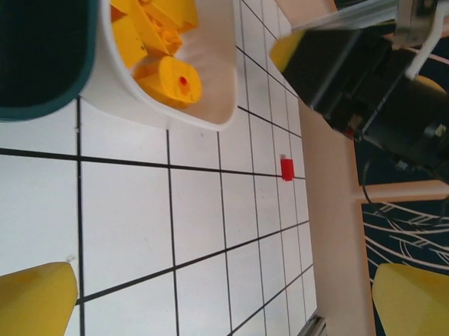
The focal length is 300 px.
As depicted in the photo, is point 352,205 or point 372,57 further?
point 352,205

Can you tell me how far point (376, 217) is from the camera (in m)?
0.70

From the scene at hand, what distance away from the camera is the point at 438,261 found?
2.094ft

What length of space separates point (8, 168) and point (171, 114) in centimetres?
10.6

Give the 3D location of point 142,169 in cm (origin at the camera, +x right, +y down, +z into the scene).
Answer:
(-7.4, 0.1, 27.2)

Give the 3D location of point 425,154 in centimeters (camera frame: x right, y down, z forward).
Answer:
(14.4, -1.0, 21.7)

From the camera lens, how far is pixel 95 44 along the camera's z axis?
161 mm

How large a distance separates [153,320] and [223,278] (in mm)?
124

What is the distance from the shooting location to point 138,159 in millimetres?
269

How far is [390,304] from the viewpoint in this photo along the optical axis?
87 millimetres

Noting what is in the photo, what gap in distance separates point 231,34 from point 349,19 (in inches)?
22.36

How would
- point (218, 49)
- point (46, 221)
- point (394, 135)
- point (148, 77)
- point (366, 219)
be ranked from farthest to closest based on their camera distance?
point (366, 219) → point (218, 49) → point (148, 77) → point (394, 135) → point (46, 221)

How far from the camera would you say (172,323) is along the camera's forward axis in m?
0.28

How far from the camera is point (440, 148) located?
0.21 m

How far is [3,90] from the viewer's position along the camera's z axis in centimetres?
17.2

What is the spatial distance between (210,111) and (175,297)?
0.606 feet

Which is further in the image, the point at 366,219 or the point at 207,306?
the point at 366,219
